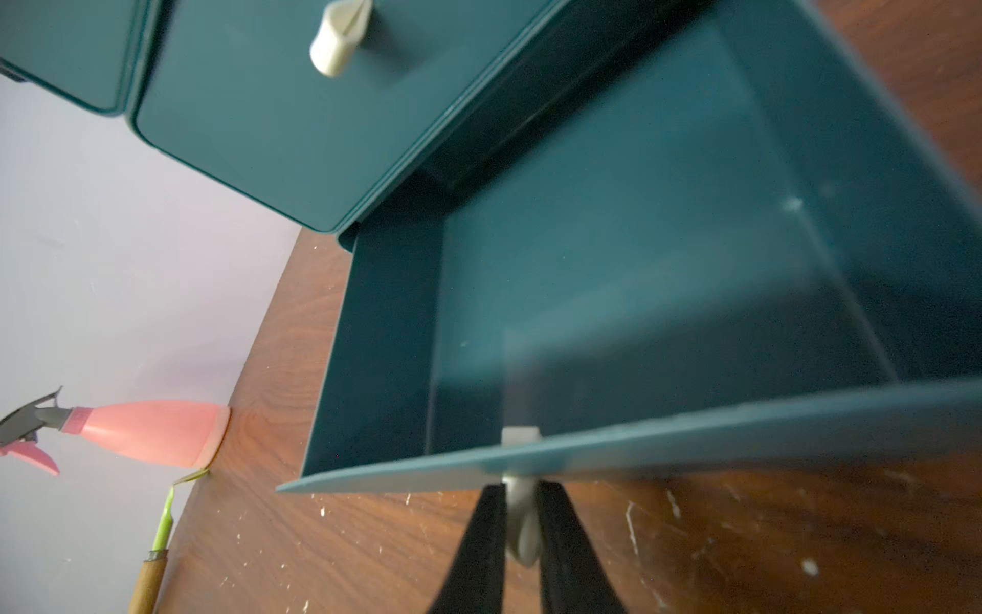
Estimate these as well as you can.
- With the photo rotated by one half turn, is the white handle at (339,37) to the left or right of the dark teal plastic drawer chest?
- Right.
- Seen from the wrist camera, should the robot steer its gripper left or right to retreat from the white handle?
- Right.
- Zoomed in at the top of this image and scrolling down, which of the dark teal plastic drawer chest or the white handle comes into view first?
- The white handle.
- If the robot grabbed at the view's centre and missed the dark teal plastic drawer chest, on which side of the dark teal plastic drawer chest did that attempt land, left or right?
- Left.
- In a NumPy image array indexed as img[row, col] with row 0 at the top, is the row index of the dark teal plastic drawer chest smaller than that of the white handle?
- No.
